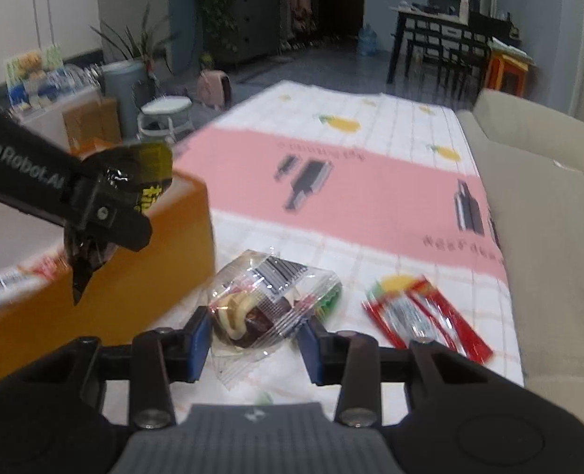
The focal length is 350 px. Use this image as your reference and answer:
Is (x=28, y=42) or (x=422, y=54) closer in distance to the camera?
(x=28, y=42)

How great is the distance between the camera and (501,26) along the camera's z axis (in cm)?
227.3

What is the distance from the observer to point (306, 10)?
4616 mm

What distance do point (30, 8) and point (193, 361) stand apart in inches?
83.32

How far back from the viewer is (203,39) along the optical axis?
9.340ft

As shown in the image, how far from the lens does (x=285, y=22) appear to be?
4.064 m

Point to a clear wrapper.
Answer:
[262,298]

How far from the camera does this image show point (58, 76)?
146.8cm

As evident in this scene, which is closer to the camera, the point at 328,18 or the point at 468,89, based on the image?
the point at 468,89

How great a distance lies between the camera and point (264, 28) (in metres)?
3.346

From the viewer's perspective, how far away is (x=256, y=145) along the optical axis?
26.48 inches

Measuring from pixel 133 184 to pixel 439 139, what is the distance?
2.486 ft

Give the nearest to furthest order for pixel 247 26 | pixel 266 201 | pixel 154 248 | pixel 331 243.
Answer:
1. pixel 154 248
2. pixel 331 243
3. pixel 266 201
4. pixel 247 26

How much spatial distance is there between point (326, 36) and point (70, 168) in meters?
6.001

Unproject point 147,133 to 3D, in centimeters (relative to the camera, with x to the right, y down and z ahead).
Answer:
(-74.7, -54.8, 167.9)

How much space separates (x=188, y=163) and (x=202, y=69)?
2842mm

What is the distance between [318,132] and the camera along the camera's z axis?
745 millimetres

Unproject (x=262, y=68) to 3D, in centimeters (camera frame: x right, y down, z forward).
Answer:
(-27.7, -174.6, 334.7)
